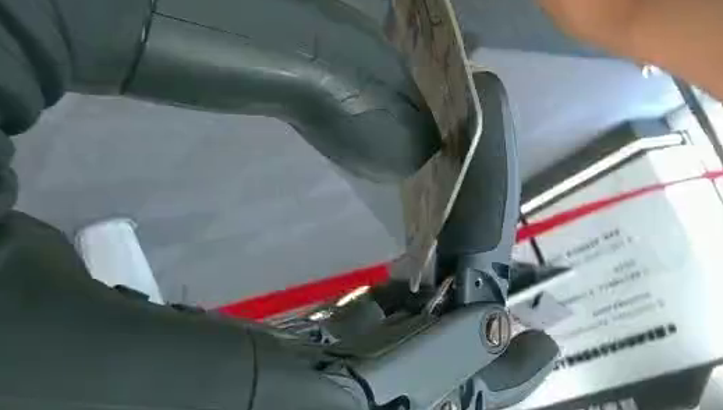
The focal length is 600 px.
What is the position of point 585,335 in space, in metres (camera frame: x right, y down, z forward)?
(2.159, 1.255, 5.580)

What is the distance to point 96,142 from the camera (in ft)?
7.145

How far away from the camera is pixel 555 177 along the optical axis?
5.739 meters

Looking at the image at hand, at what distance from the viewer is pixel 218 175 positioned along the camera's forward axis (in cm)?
284.9

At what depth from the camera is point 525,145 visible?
4.607m

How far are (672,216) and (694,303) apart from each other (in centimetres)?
76.7

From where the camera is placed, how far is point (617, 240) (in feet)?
17.362

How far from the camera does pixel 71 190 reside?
2.432 m

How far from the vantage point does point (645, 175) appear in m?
5.179

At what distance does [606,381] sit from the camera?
17.939 feet

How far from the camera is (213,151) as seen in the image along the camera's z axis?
259.9 cm

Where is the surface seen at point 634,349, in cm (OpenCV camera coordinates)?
(249.9, 132.4, 525.5)

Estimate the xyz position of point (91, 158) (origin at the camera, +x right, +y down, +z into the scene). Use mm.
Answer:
(-952, -166, 2264)

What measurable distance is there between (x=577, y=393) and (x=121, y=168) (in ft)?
16.029
